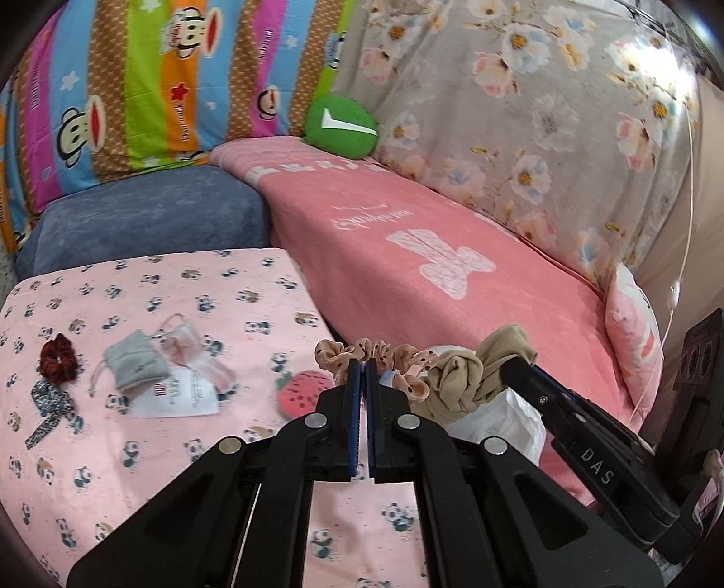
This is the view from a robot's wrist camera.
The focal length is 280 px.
<question>Which one is farther, camera-wise: point x=169, y=469 or point x=281, y=236?</question>
<answer>point x=281, y=236</answer>
<question>What's the distance from my viewpoint to point x=390, y=289? [inches] Roughly is fine.</question>
<answer>around 21 in</answer>
<question>how far is it point x=390, y=289 to point x=315, y=366
[inches] Roughly is fine.</question>
<answer>around 9 in</answer>
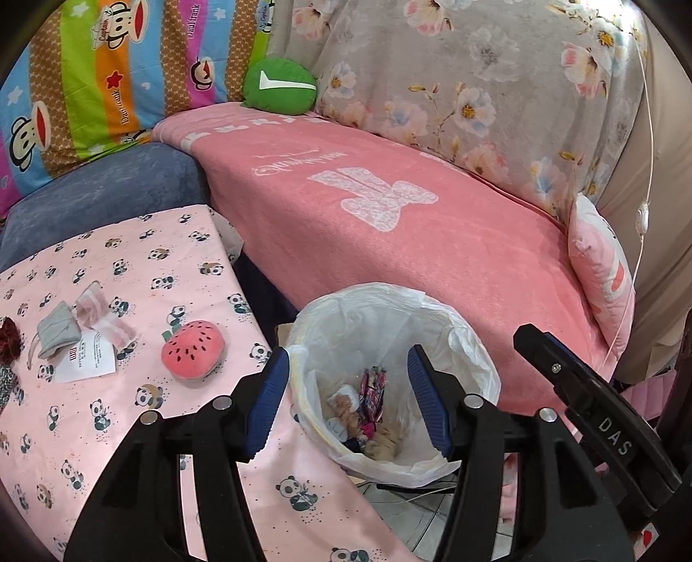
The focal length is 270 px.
<question>Which one is farther, camera-wise: point x=513, y=156 or point x=508, y=241?</question>
<answer>point x=513, y=156</answer>
<question>What's the distance from my viewpoint to point x=314, y=402? [inches] Roughly is fine.</question>
<answer>around 10 in</answer>
<question>how far is it point x=513, y=156 to point x=256, y=459
[inches] Roughly is fine.</question>
<answer>around 40 in</answer>
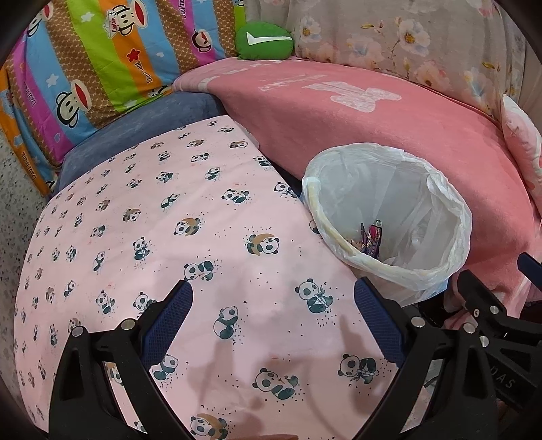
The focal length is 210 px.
<question>Which one is farther, camera-wise: point x=221, y=190 or point x=288, y=380?</question>
<answer>point x=221, y=190</answer>
<question>What's the distance from my viewpoint to point x=329, y=273? [inches] Roughly is fine.</question>
<answer>around 8 in</answer>
<question>how far is it point x=116, y=160 to point x=170, y=284
[inches] Roughly is fine.</question>
<answer>around 16 in</answer>
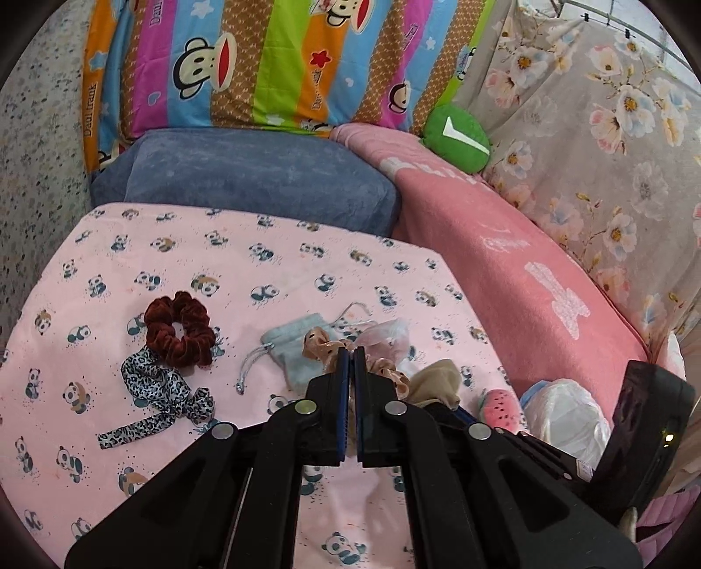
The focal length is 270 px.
<question>Which one is farther, camera-wise: point x=304, y=374 or point x=267, y=152?</question>
<answer>point x=267, y=152</answer>
<question>What's the distance from my viewpoint to point x=371, y=472? [inches] Roughly is fine.</question>
<answer>around 8 in</answer>
<question>how far is it point x=304, y=374 to point x=371, y=472
[inches] Roughly is fine.</question>
<answer>around 4 in</answer>
